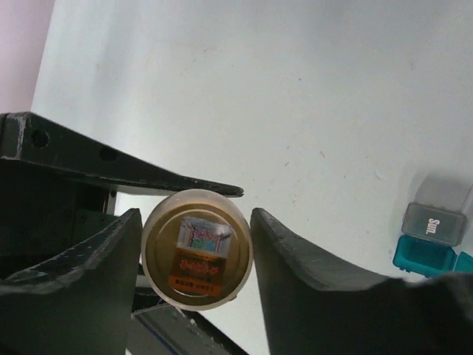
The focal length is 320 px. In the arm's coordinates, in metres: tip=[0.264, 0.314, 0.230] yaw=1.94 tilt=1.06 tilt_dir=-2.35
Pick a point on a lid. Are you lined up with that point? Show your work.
Lid: pixel (196, 248)
Where the gripper would land, going straight down: (320, 203)
Offset right in the picture ≈ 0.020 m, after correcting for the viewing angle (in raw pixels, the point is left of the landing spot)
Offset up in the picture ≈ -0.009 m
Picture right, in the arm's axes = (cos(yaw), sin(yaw)) = (cos(1.94), sin(1.94)) = (-0.361, 0.933)
Picture up, in the arm's axes = (-sin(yaw), cos(yaw)) = (-0.933, -0.361)
Move = offset right * picture right + offset up * picture up = 0.020 * (-0.361, 0.933) + (-0.009) * (-0.933, -0.361) = (0.001, 0.022) m
New position = tip + move = (0.264, 0.314) + (0.001, 0.022) = (0.265, 0.336) m
Length of the move = sqrt(0.001^2 + 0.022^2) = 0.022 m
Lined up (within 0.02 m)? 0.022 >= 0.02, so no
